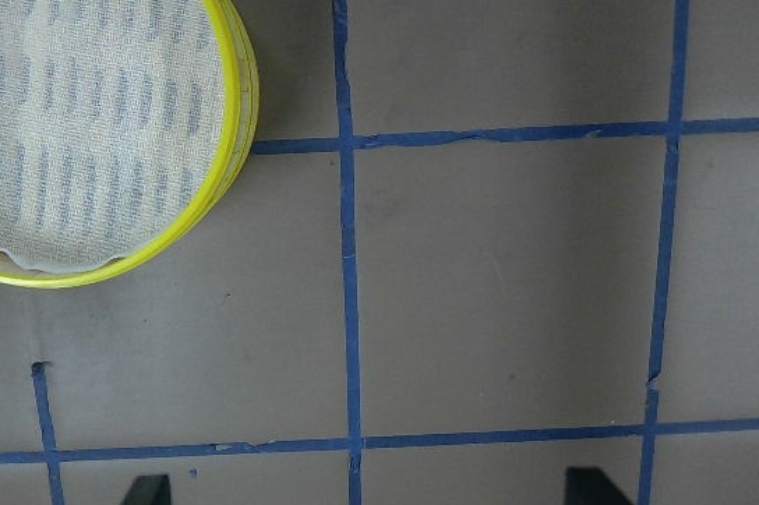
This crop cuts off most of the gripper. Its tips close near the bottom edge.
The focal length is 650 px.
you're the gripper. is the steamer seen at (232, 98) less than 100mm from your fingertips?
No
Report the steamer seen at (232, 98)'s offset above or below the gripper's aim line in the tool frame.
120mm up
